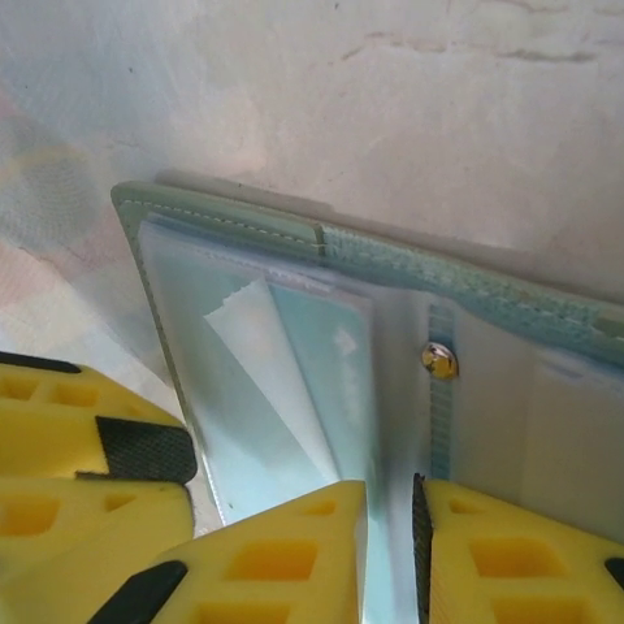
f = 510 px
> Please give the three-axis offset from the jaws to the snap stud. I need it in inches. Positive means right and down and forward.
(0.2, -1.3, -0.1)
